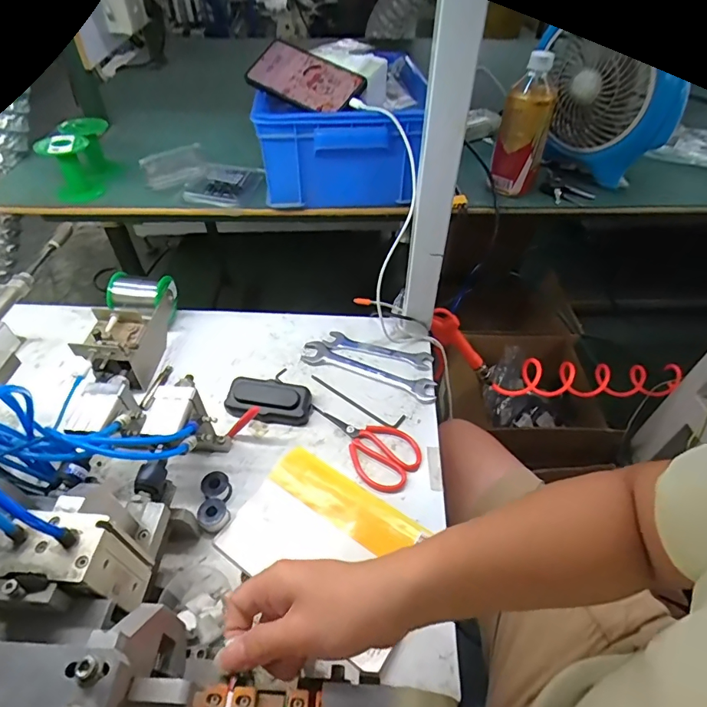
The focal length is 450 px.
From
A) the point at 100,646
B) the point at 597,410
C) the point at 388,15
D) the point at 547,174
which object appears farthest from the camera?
the point at 388,15

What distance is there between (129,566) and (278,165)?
50.3 centimetres

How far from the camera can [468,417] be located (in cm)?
106.2

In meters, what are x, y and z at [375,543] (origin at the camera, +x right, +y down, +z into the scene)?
(0.023, 0.196, 0.460)

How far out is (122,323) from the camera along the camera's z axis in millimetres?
578

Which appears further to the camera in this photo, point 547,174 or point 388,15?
point 388,15

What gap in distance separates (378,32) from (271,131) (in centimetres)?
99.5

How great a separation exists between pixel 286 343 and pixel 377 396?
0.17 meters

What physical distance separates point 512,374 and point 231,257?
105.5 cm

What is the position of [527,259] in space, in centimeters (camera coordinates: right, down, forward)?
(40.5, -21.8, 103.5)

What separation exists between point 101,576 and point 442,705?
0.789 feet

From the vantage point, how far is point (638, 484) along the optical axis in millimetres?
357

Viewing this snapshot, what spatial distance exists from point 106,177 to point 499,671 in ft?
2.83

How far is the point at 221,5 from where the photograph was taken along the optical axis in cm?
154.6

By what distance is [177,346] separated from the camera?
2.145 feet

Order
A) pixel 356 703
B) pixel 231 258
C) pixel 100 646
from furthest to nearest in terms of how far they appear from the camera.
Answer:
pixel 231 258, pixel 356 703, pixel 100 646

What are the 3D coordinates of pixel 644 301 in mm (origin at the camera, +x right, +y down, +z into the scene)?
(1003, -178, 1537)

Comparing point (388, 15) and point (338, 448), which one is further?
point (388, 15)

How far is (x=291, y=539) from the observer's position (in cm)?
46.5

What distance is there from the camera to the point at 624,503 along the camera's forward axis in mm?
346

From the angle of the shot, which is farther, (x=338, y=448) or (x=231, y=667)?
(x=338, y=448)

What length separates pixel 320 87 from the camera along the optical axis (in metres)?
0.59

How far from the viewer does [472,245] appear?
112.5 centimetres
